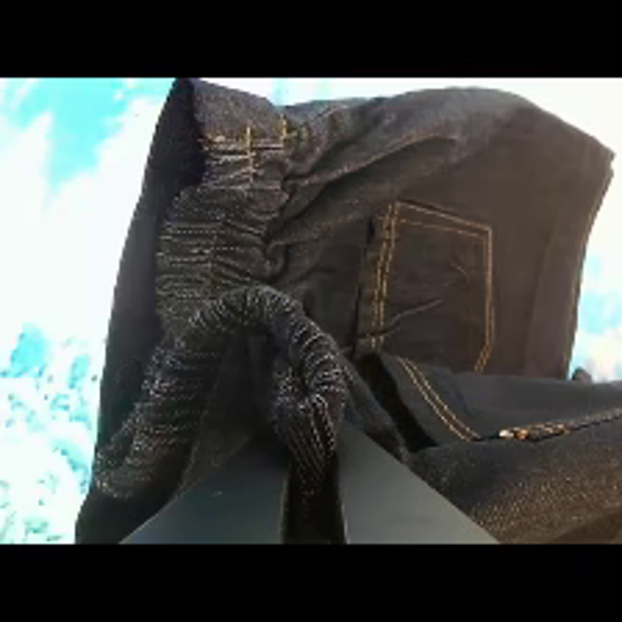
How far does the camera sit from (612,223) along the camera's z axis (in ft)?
2.27

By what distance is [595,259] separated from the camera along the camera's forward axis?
26.25 inches
